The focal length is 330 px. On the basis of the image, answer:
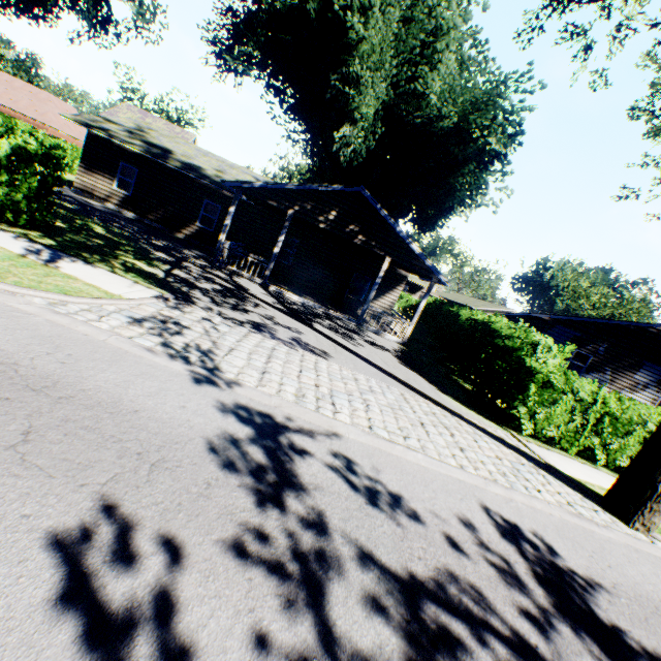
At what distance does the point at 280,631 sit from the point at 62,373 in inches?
139

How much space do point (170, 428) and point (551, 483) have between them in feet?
24.7

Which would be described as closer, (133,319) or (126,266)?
(133,319)

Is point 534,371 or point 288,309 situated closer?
point 534,371

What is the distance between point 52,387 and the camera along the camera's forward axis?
11.6 ft

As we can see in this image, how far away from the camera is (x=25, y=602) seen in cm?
187

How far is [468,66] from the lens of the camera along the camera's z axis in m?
19.7

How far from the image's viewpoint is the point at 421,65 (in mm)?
24000

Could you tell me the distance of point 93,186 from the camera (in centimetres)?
1916

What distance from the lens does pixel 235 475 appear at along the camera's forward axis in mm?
3459

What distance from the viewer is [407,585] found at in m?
3.08

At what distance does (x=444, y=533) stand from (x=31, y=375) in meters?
5.05

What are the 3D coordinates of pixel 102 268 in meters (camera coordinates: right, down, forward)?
(-5.41, -1.48, 7.85)

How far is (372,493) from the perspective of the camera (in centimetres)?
416

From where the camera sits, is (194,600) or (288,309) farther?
(288,309)

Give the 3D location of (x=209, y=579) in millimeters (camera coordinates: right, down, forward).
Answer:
(-878, 1804, 2391)

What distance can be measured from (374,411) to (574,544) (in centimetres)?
363

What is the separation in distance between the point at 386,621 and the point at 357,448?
2436 millimetres

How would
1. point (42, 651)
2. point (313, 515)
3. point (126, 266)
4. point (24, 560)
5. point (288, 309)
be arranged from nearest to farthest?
1. point (42, 651)
2. point (24, 560)
3. point (313, 515)
4. point (126, 266)
5. point (288, 309)

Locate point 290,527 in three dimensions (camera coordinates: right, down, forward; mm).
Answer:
(-377, 1865, 3133)

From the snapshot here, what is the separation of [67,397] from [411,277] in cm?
5192

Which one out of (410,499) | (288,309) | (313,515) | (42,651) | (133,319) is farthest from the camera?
(288,309)

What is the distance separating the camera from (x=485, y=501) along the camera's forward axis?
5.15m
